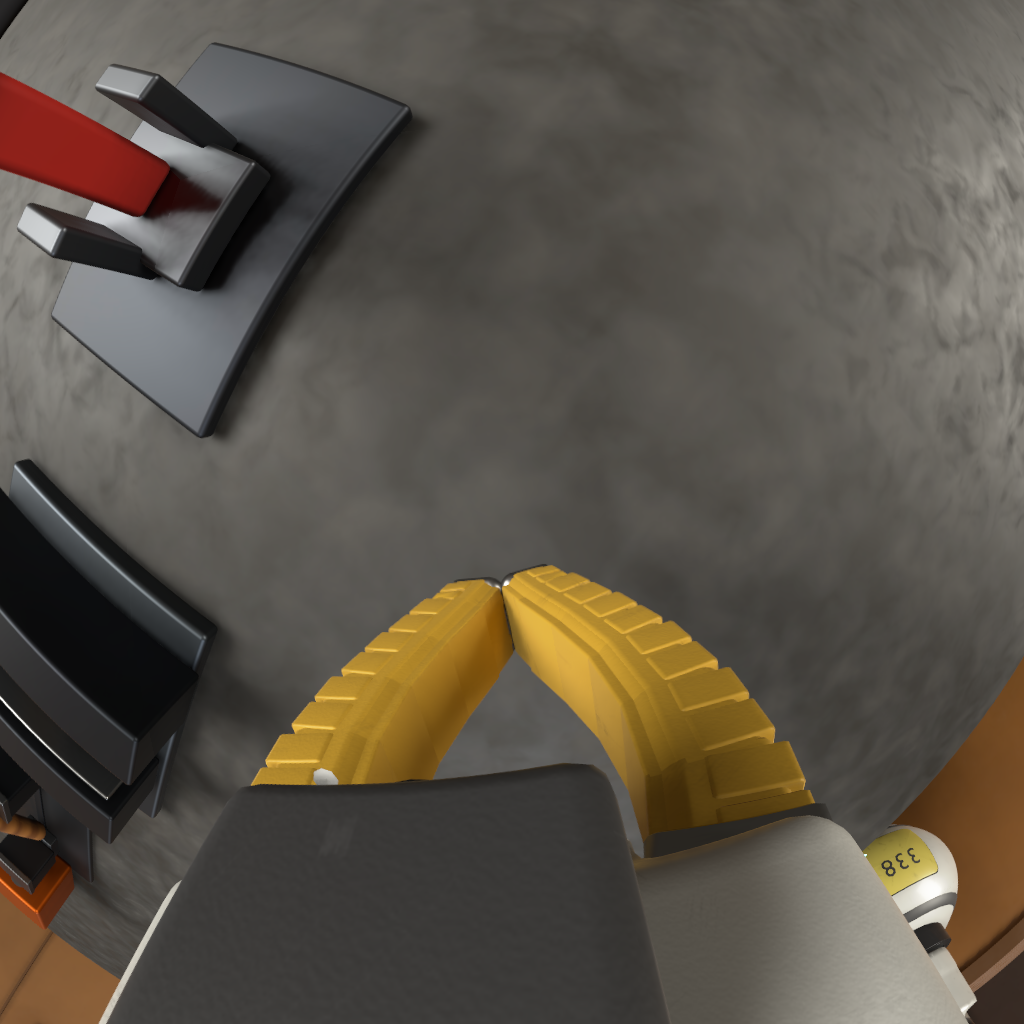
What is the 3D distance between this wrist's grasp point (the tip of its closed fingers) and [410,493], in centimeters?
9.6

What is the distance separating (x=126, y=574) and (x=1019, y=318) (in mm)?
644

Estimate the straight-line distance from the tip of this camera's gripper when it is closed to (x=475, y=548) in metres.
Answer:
0.082

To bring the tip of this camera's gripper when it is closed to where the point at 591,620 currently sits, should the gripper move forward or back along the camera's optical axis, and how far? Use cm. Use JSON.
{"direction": "back", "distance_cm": 4.9}

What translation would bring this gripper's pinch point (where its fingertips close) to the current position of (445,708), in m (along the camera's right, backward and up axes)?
(-0.016, 0.047, -0.017)

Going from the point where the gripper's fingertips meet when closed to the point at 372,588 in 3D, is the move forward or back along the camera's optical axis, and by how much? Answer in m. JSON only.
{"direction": "forward", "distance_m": 0.083}

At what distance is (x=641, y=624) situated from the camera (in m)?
0.109

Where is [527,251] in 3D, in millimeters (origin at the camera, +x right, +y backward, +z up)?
(7, -210, 123)

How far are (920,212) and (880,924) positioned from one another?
0.367 m

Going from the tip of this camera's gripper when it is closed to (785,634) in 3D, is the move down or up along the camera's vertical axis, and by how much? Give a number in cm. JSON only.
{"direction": "down", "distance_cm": 4.0}

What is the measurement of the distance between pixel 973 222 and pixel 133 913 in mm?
1167

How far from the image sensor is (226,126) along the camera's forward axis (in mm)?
173

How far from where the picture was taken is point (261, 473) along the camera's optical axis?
0.766 feet

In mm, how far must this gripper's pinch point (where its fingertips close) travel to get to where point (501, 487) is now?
85

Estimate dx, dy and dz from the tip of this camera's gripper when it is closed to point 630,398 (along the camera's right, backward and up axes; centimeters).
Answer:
(5.8, -6.1, 8.9)

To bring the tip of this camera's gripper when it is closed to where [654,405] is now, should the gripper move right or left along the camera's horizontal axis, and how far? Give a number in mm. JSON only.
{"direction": "right", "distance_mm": 71}

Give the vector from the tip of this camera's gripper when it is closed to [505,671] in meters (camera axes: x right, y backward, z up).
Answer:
(-0.002, -0.095, -0.054)

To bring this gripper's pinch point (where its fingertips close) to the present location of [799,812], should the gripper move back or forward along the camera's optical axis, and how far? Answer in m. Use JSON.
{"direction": "back", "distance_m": 0.119}

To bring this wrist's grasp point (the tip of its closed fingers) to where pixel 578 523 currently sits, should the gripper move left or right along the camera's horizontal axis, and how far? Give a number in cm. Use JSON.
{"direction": "right", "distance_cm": 3.4}

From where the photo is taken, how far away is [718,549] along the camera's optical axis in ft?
0.806
